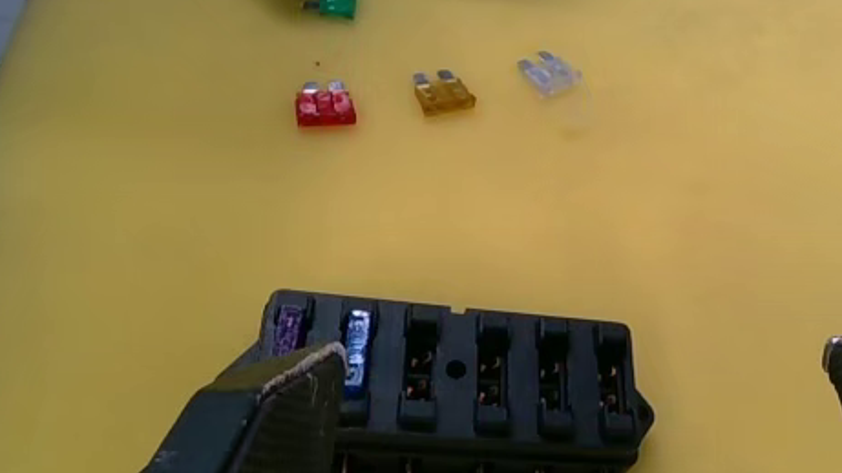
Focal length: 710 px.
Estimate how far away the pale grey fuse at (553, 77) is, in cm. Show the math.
Actual size ≈ 1.7 cm
Opposite edges: (534, 58), (567, 91)
Size in pixels = √((567 - 534)² + (91 - 58)²) = 47 px
Distance from the camera = focal length · actual size / size in pixels = 710 · 1.7 / 47 = 25.7 cm
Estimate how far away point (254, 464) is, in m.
0.069
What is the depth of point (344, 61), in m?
0.245
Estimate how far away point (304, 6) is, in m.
0.251
